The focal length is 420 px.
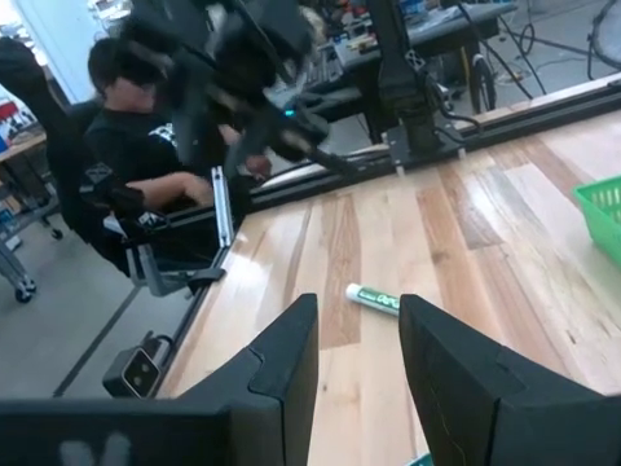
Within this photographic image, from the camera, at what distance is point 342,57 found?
1.154 metres

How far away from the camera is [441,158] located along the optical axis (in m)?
0.717

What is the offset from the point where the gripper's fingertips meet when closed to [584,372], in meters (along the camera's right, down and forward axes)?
(0.194, 0.086, 0.200)

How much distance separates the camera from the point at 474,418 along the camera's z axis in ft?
0.213

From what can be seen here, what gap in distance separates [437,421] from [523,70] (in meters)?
4.017

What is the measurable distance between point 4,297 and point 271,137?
394.5 centimetres

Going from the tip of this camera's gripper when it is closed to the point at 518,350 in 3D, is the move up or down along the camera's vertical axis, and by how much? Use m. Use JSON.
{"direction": "down", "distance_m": 0.079}

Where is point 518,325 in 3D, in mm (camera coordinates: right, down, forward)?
(185, 82, 368)

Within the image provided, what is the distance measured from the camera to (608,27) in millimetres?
2980

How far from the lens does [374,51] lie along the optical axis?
3.633 feet

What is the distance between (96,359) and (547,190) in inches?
89.78

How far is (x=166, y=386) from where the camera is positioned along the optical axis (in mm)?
465

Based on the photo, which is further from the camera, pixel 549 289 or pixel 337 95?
pixel 337 95

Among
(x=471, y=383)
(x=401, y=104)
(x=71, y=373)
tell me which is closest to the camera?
(x=471, y=383)

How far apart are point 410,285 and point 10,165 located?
4044mm

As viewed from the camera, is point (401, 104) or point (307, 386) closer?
point (307, 386)

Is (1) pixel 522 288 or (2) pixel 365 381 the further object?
(1) pixel 522 288

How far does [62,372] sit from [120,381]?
2150mm

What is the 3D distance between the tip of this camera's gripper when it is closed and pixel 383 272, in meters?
0.407

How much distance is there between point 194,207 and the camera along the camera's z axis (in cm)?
88.2

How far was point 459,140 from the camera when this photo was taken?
2.337ft

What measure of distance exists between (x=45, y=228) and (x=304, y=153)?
468.7 cm

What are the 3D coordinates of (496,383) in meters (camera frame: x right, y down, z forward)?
(0.028, 0.022, 0.061)

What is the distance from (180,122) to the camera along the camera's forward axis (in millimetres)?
347

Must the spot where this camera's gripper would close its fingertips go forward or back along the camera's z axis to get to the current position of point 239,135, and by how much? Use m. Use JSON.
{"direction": "forward", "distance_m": 0.256}

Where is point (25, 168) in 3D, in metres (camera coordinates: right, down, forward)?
(-2.396, -0.539, 3.549)

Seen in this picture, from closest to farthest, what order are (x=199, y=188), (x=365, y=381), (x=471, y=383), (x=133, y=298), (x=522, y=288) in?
(x=471, y=383)
(x=365, y=381)
(x=522, y=288)
(x=199, y=188)
(x=133, y=298)
